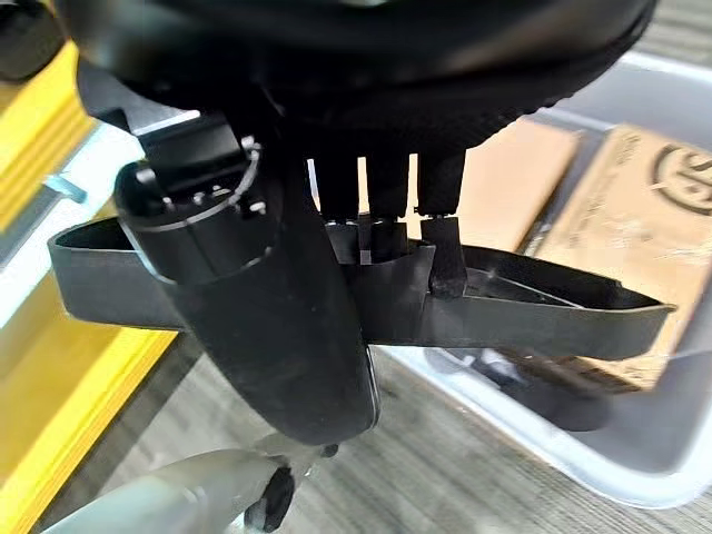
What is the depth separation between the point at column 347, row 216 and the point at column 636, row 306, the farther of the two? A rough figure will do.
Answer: Approx. 2 in
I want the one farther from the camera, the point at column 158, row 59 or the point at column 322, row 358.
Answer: The point at column 322, row 358
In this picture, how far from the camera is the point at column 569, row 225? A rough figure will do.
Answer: Approx. 16 in
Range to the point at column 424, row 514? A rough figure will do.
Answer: Approx. 27 in
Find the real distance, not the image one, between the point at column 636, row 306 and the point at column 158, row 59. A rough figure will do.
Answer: Approx. 9 in
